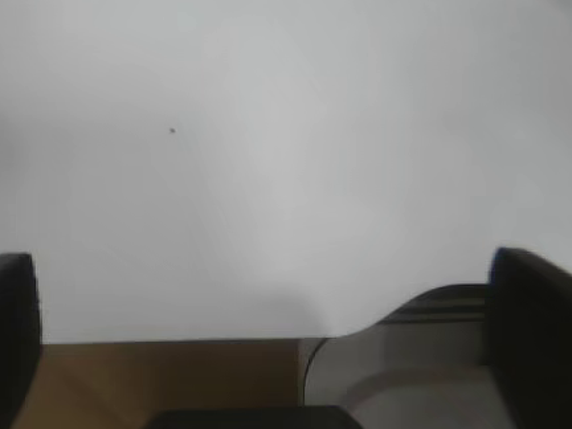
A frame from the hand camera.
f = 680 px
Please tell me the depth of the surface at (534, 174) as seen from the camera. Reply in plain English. Approximately 32.0 cm.
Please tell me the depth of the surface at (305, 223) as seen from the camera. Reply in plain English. Approximately 31.4 cm.
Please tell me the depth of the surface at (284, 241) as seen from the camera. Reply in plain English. Approximately 31.4 cm.
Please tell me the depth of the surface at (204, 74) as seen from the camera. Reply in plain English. Approximately 31.0 cm.
